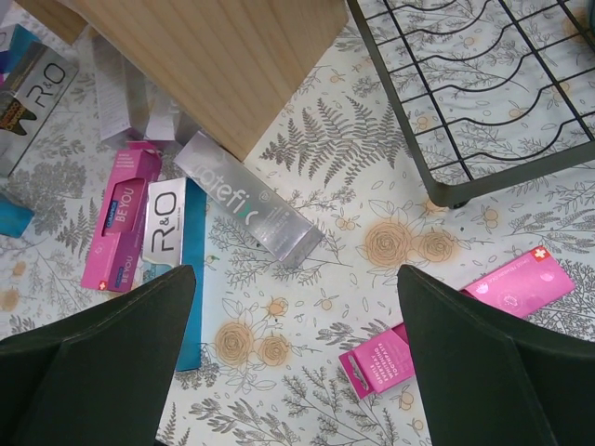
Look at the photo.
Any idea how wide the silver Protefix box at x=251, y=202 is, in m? To grasp the silver Protefix box at x=251, y=202, the gripper must open about 0.042 m.
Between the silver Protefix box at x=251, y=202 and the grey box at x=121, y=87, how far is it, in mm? From the grey box at x=121, y=87 to the silver Protefix box at x=251, y=202 it is 242 mm.
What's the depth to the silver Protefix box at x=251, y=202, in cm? The range from the camera to the silver Protefix box at x=251, y=202 is 33.7 cm.
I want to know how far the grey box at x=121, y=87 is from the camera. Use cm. The camera sees the grey box at x=121, y=87 at a depth of 43.3 cm.
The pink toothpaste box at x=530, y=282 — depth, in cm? The distance between the lens and the pink toothpaste box at x=530, y=282 is 25.5 cm.
